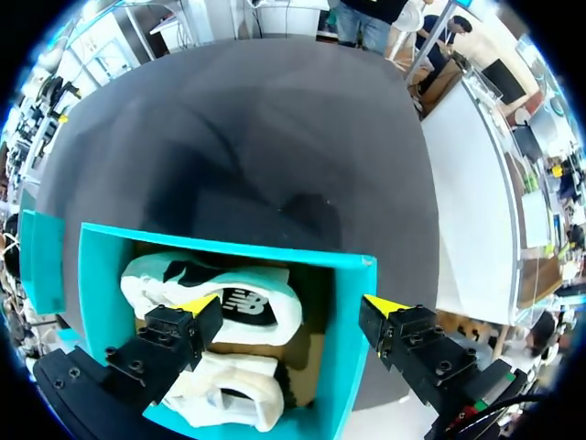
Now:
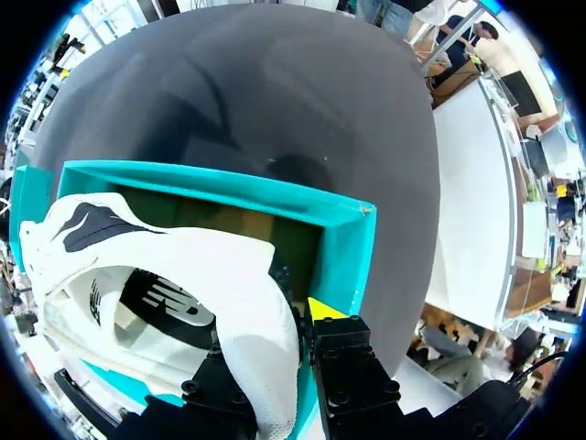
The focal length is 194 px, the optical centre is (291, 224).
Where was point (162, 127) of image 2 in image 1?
[173, 177]
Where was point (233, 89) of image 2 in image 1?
[237, 136]
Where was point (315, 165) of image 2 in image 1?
[321, 206]
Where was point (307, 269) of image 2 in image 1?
[323, 301]
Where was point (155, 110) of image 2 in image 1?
[162, 159]
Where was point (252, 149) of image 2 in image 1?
[262, 197]
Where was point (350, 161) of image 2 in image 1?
[352, 197]
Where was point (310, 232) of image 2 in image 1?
[323, 268]
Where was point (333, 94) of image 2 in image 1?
[330, 132]
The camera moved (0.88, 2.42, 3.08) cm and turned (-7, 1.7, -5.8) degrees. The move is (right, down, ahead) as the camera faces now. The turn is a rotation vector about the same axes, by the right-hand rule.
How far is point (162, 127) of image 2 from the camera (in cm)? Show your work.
Same point in image 1: (173, 177)
Lens distortion: too large to triangulate
Depth by eye ≈ 25.3 cm
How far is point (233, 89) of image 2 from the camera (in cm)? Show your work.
Same point in image 1: (237, 136)
Lens distortion: too large to triangulate
Depth by eye ≈ 26.7 cm
